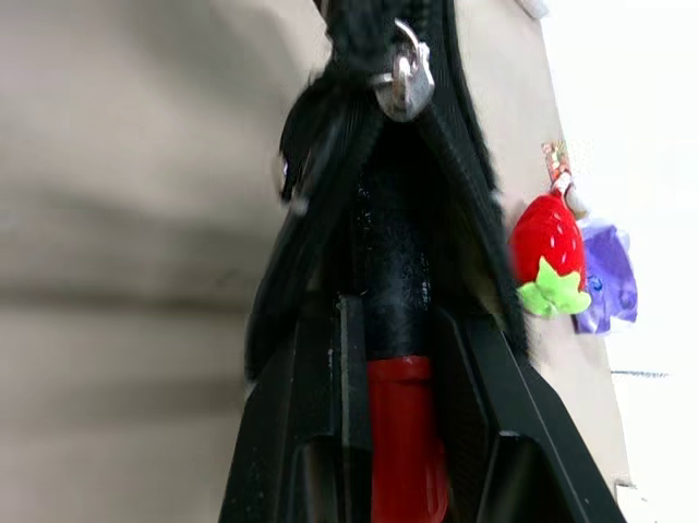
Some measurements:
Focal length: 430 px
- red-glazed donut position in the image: no red-glazed donut in this image
- the smooth cylindrical red marker observed depth: 0.075m
- depth at the point at (300, 312): 0.079m
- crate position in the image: crate not found
